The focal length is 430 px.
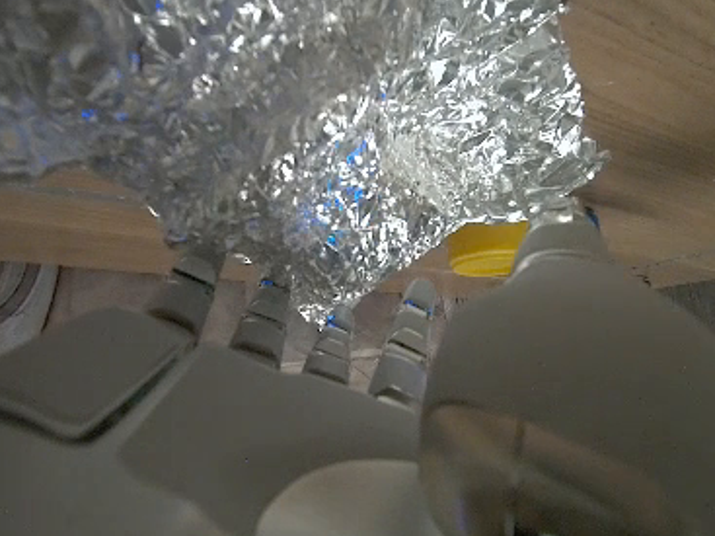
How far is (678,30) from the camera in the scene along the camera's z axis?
6.82 inches

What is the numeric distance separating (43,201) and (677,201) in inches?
19.61

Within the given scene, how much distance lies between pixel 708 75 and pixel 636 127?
0.044 meters

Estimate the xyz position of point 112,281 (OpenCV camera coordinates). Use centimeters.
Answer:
(-31.7, 1.6, 55.2)

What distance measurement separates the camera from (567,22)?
6.58 inches

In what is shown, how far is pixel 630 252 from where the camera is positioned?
1.663 ft

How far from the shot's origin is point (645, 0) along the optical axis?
158 millimetres

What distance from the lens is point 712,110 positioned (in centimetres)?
22.8

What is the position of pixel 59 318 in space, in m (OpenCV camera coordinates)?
(-0.362, 0.057, 0.517)

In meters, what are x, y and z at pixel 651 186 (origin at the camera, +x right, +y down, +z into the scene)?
(0.215, -0.056, 0.322)

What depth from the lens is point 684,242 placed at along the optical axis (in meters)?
0.477

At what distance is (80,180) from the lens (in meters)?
0.291

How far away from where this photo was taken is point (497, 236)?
0.324 meters

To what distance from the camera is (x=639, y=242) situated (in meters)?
0.474
